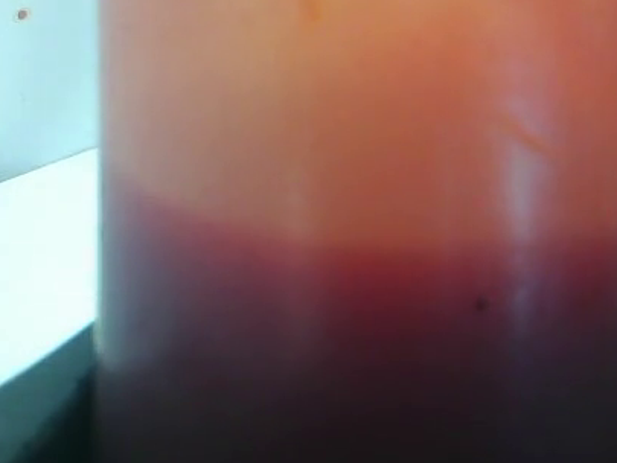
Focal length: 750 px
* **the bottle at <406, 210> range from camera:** 0.071 m
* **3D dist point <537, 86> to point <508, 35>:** 0.006 m
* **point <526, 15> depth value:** 0.067 m
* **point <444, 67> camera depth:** 0.068 m
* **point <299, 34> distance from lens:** 0.068 m
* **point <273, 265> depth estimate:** 0.074 m
